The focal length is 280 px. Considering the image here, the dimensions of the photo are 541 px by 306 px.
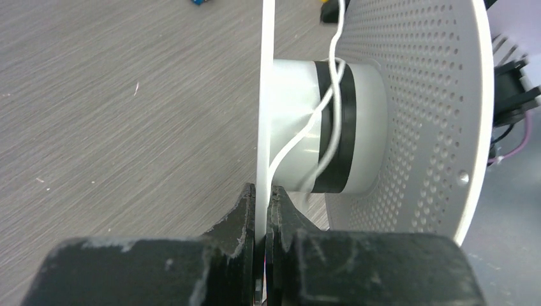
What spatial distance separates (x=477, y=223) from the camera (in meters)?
0.490

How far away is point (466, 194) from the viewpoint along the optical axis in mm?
93

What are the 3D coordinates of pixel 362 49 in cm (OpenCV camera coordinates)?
(5.9, -6.7, 17.6)

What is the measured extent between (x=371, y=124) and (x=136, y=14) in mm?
509

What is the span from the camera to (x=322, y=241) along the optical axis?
33 millimetres

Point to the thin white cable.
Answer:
(336, 115)

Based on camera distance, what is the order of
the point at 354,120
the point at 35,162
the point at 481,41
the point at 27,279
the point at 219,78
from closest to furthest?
the point at 481,41
the point at 354,120
the point at 27,279
the point at 35,162
the point at 219,78

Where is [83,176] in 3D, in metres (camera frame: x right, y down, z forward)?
(-0.267, 0.032, 0.389)

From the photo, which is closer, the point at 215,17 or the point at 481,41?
the point at 481,41

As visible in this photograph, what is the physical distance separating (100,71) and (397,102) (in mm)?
469

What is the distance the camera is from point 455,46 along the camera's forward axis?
0.329 feet

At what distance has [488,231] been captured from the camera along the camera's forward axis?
0.489 metres

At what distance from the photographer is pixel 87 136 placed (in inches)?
16.01

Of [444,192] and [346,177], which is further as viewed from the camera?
[346,177]

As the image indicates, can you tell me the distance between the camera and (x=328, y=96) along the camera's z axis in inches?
5.43

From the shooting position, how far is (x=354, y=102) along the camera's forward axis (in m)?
0.141

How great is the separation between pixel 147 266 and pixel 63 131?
0.475m

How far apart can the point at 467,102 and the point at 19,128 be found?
1.714ft
